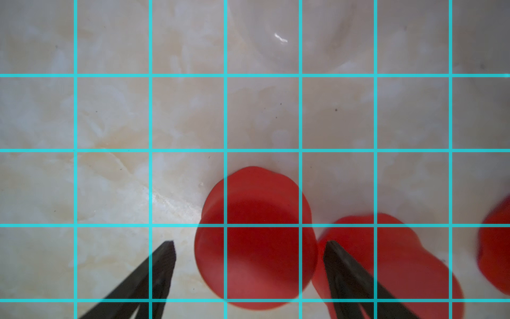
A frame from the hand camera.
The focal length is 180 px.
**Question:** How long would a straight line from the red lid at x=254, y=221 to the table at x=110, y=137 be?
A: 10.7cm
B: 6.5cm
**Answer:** A

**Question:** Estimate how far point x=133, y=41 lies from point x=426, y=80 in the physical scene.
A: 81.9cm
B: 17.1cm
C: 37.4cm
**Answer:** B

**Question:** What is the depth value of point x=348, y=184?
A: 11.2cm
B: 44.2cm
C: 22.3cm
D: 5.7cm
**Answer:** A

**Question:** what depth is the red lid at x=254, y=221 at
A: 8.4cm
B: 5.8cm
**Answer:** A

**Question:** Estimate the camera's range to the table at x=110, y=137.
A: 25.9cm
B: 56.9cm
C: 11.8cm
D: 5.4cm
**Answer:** C

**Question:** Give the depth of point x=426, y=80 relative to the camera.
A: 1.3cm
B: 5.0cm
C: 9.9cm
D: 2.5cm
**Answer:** C

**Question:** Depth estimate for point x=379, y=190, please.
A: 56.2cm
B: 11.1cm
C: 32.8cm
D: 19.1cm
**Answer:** B

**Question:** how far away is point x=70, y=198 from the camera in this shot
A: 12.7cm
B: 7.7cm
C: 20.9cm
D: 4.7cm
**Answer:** A

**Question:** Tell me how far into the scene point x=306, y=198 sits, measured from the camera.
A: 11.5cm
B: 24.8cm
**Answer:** A

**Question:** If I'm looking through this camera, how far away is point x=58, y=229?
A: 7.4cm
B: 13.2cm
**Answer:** B

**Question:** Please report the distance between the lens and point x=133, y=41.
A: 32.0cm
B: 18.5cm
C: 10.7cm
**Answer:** C

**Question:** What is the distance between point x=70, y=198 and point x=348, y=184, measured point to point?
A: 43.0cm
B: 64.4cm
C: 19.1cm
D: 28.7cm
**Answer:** C

